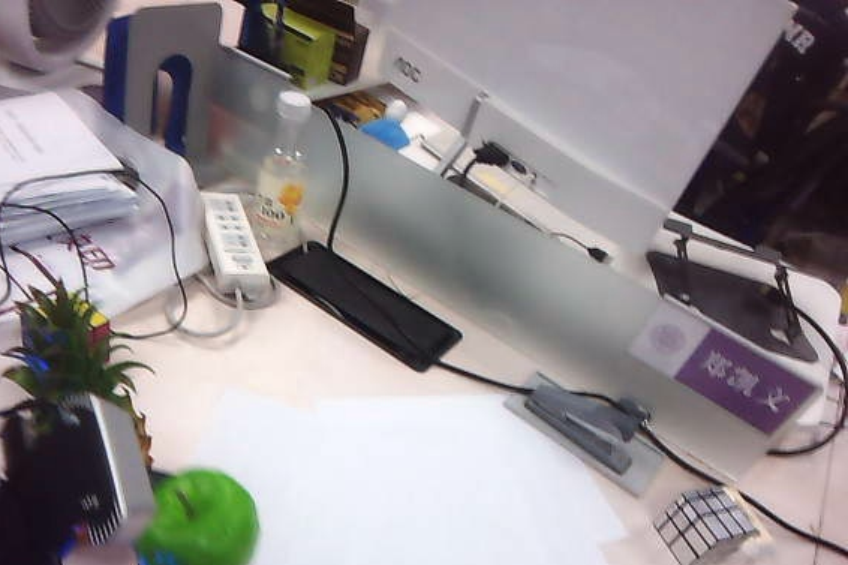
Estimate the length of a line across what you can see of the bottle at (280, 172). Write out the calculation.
Physical span ≈ 21.6 cm
Edges: (272, 259), (289, 92)
Span in pixels = √((289 - 272)² + (259 - 92)²) = 168 px
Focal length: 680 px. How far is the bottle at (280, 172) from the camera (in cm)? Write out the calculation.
Depth = focal length · physical span / span in pixels = 680 · 21.6 / 168 = 87.4 cm
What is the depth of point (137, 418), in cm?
53.2
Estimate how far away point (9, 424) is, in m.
0.401
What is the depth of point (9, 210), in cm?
73.6
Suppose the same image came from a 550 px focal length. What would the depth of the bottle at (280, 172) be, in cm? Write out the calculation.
Depth = focal length · physical span / span in pixels = 550 · 21.6 / 168 = 70.7 cm
